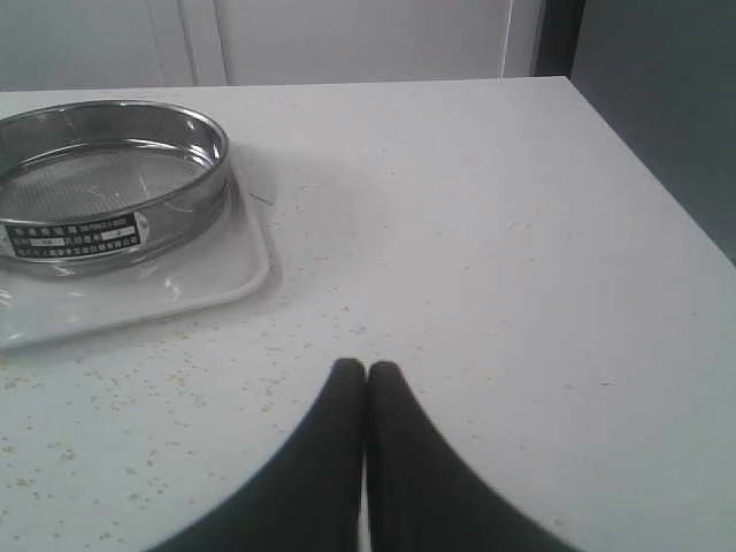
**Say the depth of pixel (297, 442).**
8.3 centimetres

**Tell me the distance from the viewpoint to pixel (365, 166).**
52.2 centimetres

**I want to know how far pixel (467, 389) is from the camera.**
31.3 centimetres

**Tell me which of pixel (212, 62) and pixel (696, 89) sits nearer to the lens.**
Pixel (696, 89)

